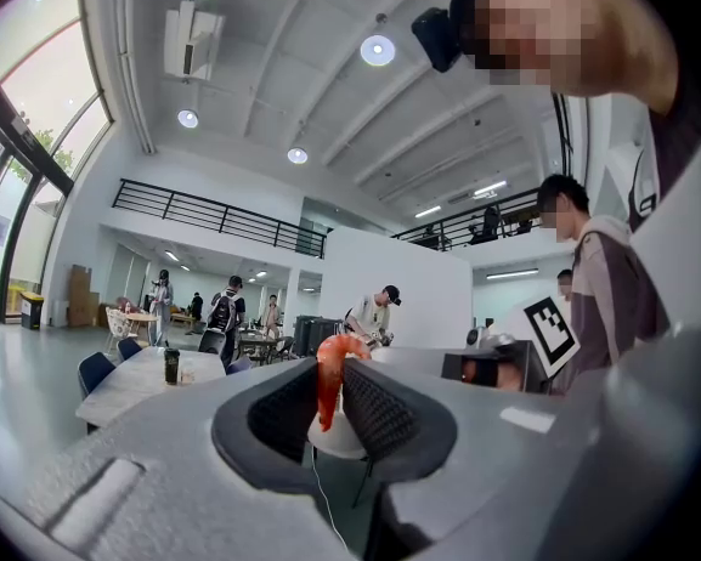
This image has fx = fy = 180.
Which is nearer to us in this shot, pixel [450, 301] or pixel [435, 120]? Answer in JSON.
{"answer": "pixel [450, 301]"}
If I drew a straight line from pixel [326, 156] to pixel [286, 270], how long would it be in m? Answer in JSON.
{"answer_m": 3.83}
If I'm looking through this camera, how far away is pixel [396, 128] in m? Answer in JSON.
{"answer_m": 4.04}
